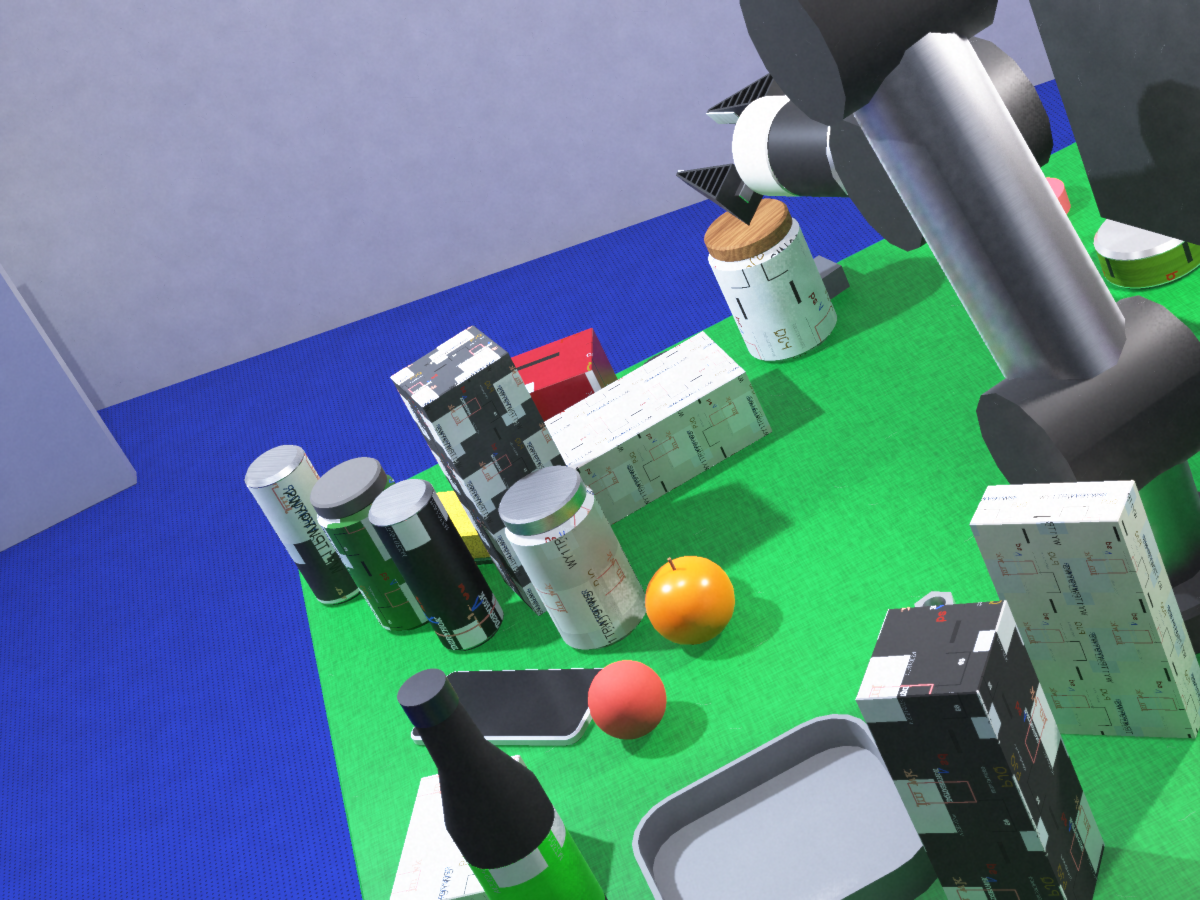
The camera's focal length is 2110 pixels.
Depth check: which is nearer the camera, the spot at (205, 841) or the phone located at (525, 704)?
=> phone located at (525, 704)
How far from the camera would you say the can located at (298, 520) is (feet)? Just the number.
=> 5.6
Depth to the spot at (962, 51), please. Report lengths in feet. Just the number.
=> 4.0
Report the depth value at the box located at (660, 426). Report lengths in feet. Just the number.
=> 5.4
